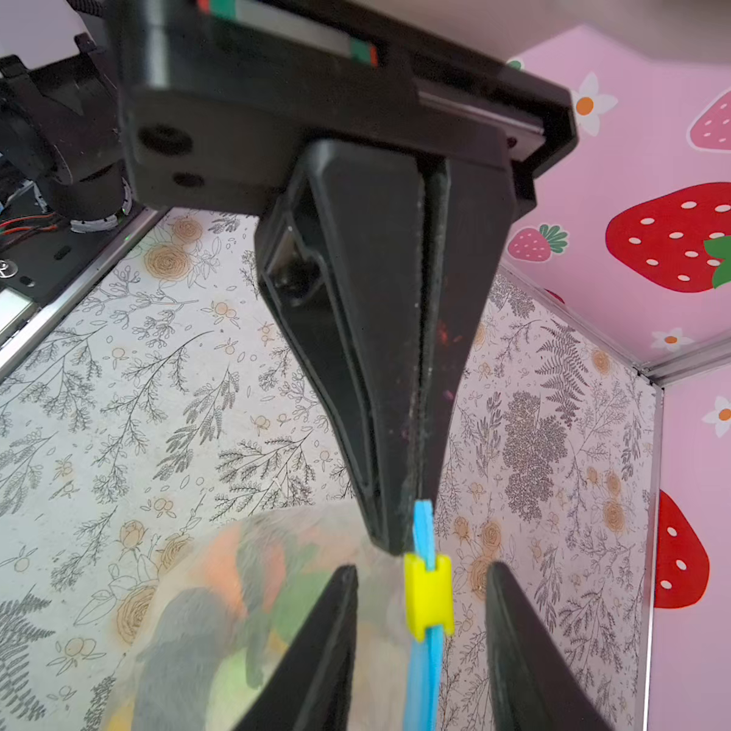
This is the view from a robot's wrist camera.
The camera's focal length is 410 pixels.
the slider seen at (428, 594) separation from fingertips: 0.4 inches
